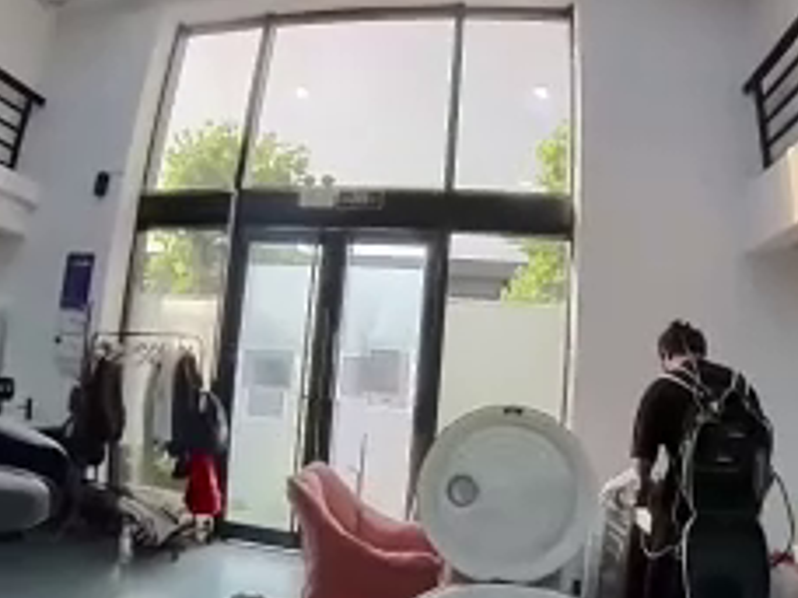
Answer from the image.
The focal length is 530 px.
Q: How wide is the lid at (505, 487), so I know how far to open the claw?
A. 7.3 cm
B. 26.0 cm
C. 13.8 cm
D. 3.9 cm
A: B
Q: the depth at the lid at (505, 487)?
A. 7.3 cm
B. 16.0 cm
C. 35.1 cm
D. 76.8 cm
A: D
